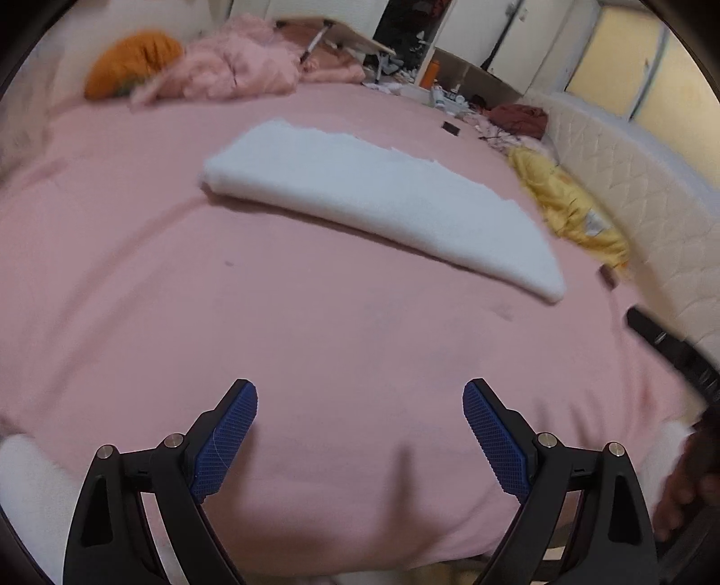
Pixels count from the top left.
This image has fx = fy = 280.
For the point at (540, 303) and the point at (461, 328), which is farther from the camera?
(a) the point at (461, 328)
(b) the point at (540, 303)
b
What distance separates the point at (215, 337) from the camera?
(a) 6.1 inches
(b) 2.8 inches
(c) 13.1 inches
a
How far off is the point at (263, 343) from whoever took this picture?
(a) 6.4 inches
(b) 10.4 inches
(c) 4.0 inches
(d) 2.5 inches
a
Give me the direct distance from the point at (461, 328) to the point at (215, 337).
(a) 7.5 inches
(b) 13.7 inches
a
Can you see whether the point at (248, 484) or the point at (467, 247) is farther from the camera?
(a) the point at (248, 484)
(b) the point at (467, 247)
b
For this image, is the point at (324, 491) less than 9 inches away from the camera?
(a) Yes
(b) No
a
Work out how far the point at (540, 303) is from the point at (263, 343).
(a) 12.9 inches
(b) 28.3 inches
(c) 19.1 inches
a
